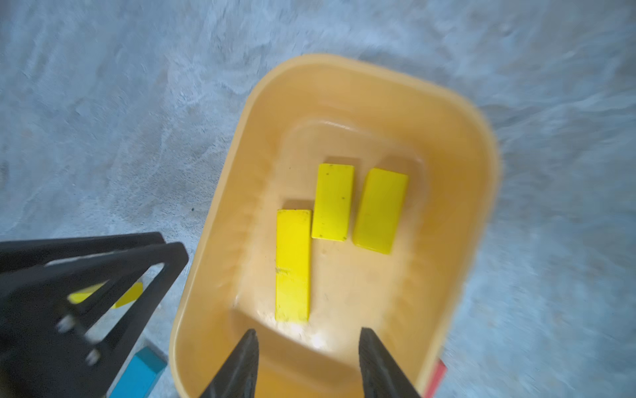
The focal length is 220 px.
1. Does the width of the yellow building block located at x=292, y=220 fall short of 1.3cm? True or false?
false
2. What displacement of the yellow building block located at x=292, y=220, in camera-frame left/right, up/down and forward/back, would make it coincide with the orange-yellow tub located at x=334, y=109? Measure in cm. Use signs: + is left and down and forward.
-3.6, -8.7, -0.6
